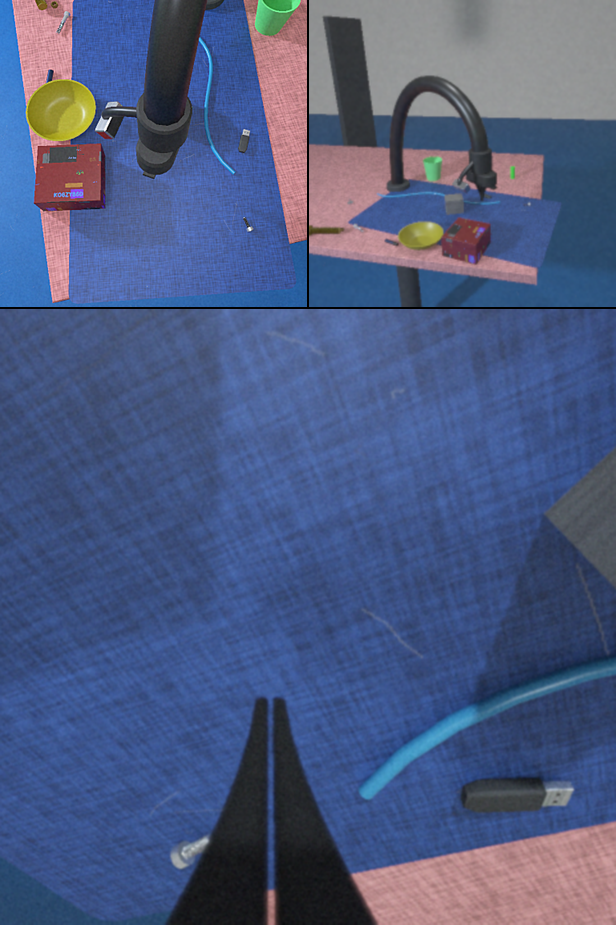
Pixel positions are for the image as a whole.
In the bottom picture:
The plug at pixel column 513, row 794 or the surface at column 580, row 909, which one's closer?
The plug at pixel column 513, row 794
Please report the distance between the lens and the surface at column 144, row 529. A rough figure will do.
About 145 mm
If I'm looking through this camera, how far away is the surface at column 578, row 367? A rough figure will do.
About 126 mm
